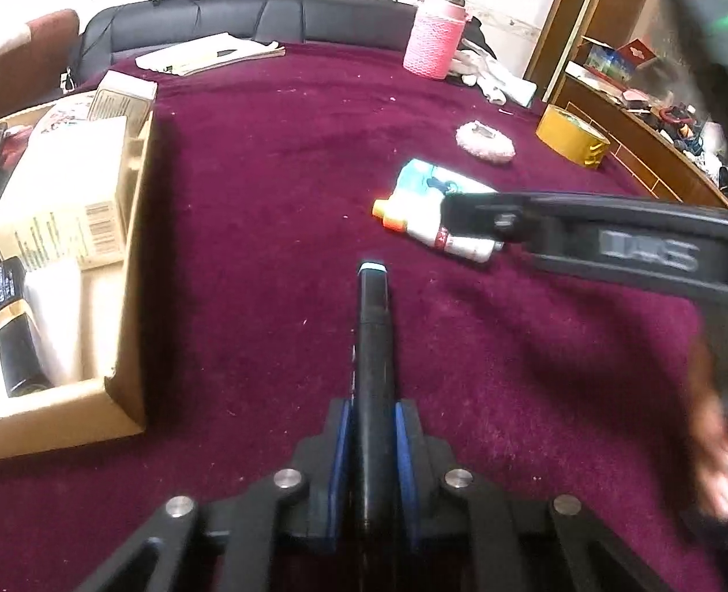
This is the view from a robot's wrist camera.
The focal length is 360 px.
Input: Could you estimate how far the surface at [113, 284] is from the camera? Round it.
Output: About 14 cm.
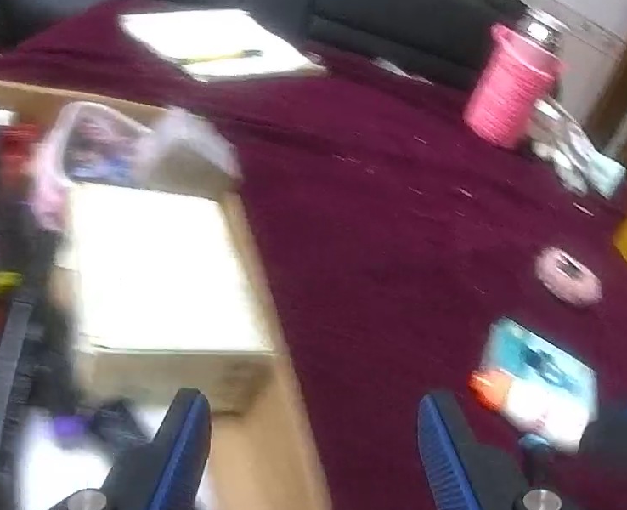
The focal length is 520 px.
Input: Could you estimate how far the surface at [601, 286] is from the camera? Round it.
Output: About 46 cm.
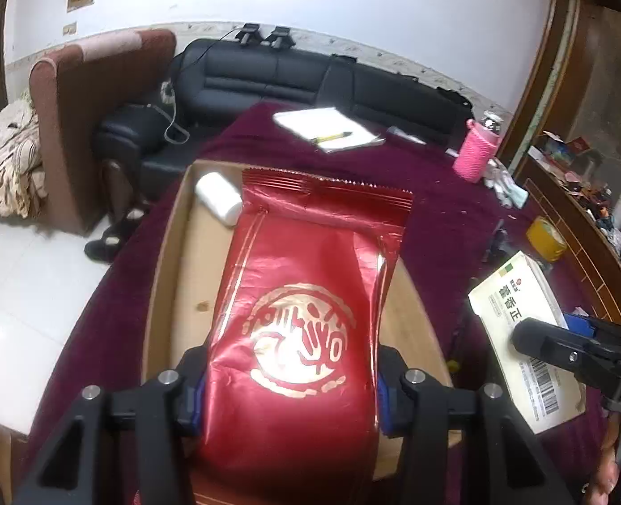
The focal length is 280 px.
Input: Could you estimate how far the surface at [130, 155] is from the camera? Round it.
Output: About 94 cm.
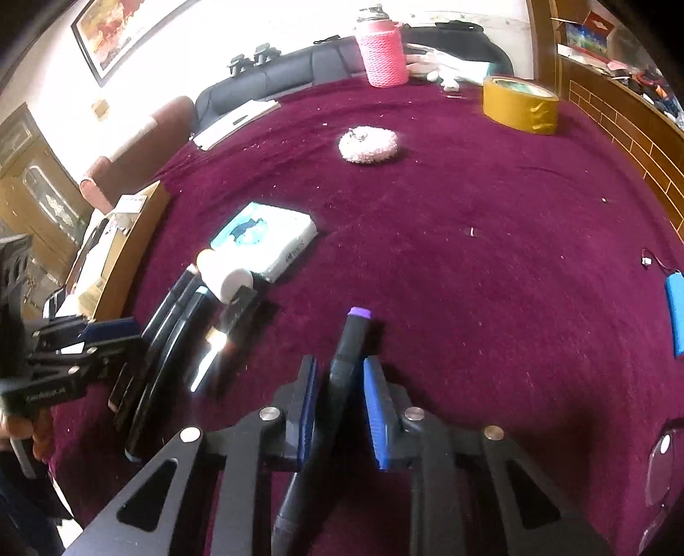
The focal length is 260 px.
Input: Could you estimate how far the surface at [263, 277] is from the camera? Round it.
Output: About 17 cm.
